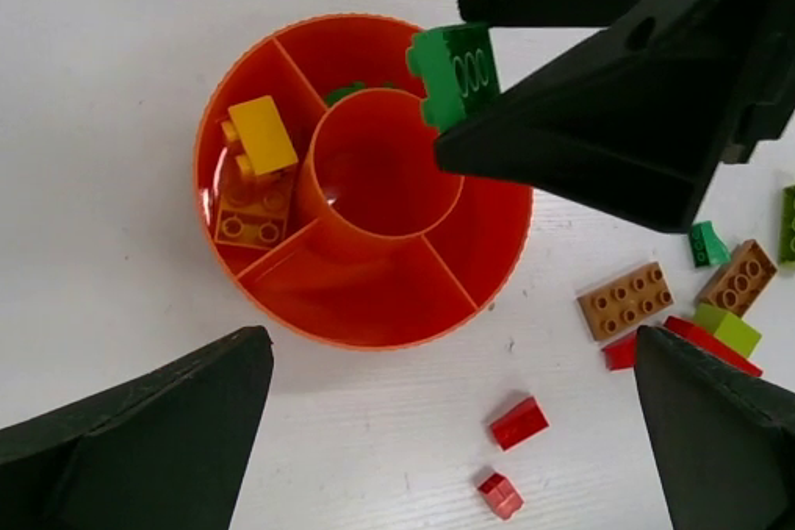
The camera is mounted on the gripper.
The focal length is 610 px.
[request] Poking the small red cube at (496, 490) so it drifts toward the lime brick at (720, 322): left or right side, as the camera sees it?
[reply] left
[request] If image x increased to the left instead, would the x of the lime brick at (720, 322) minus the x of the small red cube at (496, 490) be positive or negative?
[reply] negative
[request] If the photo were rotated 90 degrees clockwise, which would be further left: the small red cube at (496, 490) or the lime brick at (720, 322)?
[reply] the small red cube
